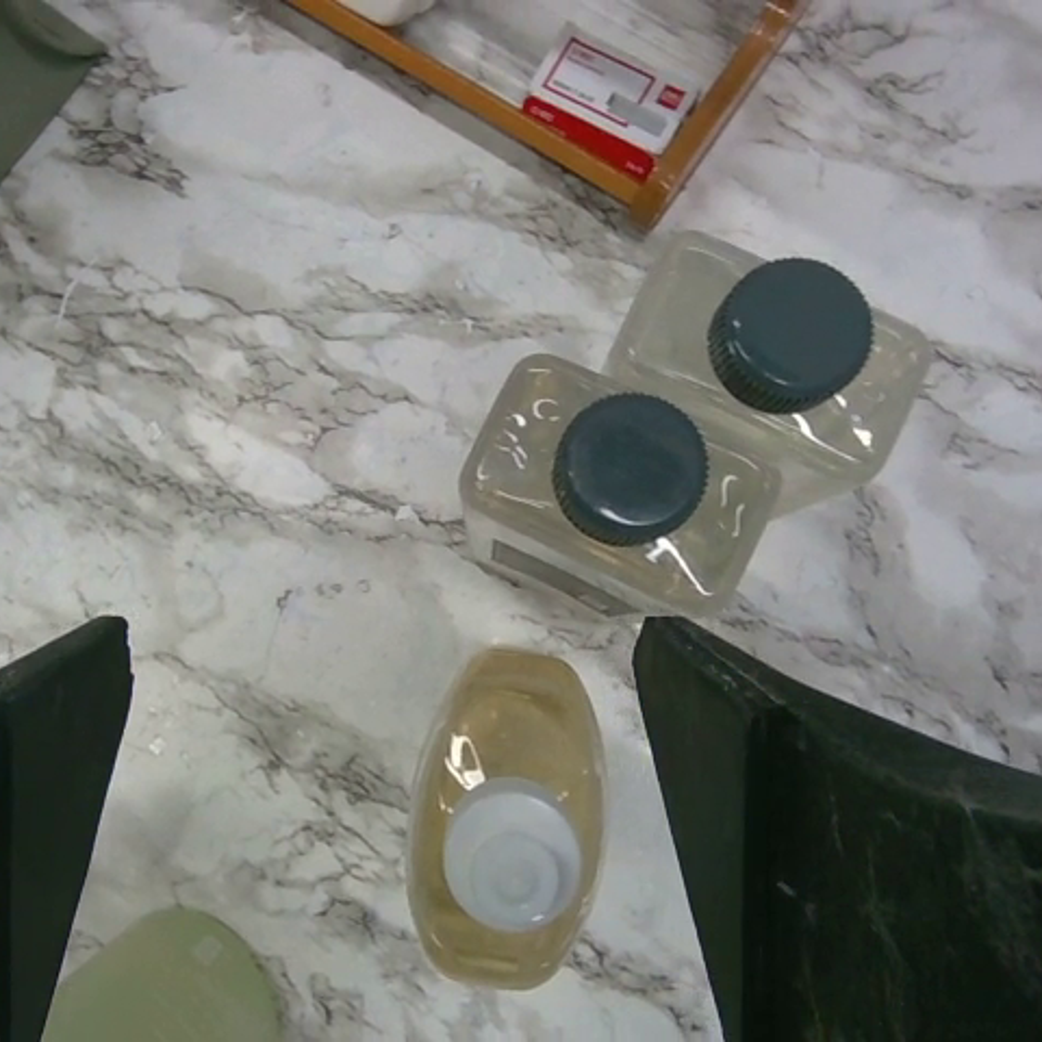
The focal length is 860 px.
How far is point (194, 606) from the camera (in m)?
0.382
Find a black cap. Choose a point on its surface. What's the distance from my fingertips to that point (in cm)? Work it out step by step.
Where the fingertips would meet: pixel (383, 630), depth ≈ 14.9 cm
Black cap: pixel (628, 456), depth ≈ 19.8 cm
Forward = object depth - fingertip depth = 19.8 - 14.9 = 4.9 cm
Right of the fingertips ≈ 5.4 cm
Down from the fingertips ≈ -3.4 cm
Distance = √(forward² + right² + down²) = √(4.9² + 5.4² + (-3.4)²) = 8.0 cm
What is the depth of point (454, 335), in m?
0.391
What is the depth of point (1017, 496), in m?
0.364
